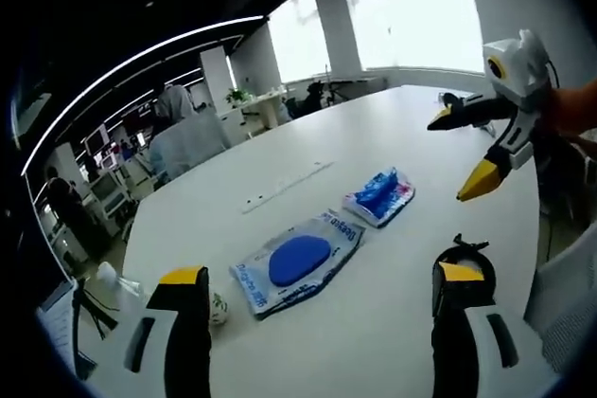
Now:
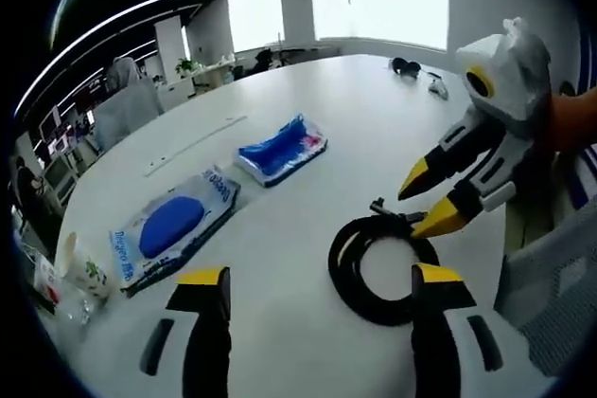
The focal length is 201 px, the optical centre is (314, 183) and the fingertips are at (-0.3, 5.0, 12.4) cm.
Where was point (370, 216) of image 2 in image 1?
[453, 247]
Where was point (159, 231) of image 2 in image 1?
[289, 264]
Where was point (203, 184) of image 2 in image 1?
[325, 226]
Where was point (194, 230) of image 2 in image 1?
[326, 263]
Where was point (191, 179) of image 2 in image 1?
[309, 221]
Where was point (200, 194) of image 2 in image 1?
[324, 234]
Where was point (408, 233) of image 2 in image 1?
[476, 257]
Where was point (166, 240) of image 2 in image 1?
[300, 271]
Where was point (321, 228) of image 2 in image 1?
[424, 260]
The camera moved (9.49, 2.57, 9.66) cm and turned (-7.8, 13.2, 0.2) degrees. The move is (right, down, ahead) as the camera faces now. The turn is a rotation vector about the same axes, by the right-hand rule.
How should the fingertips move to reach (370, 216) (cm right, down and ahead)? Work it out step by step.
Match in image 1: (453, 247)
Lens distortion: too large to triangulate
Depth ≈ 19.8 cm
Right of the camera ≈ 5.7 cm
Down from the camera ≈ 3.3 cm
From the fingertips = (right, down, depth) − fingertips = (5.7, 3.3, 19.8) − (-0.3, 5.0, 12.4) = (6.0, -1.7, 7.4) cm
Is that point where the fingertips would close? no
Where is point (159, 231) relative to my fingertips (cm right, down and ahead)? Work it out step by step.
Match in image 1: (289, 264)
Lens distortion: too large to triangulate
Depth ≈ 19.5 cm
Right of the camera ≈ -20.0 cm
Down from the camera ≈ 6.1 cm
From the fingertips = (right, down, depth) − fingertips = (-20.0, 6.1, 19.5) − (-0.3, 5.0, 12.4) = (-19.7, 1.1, 7.1) cm
Is that point where the fingertips would close? no
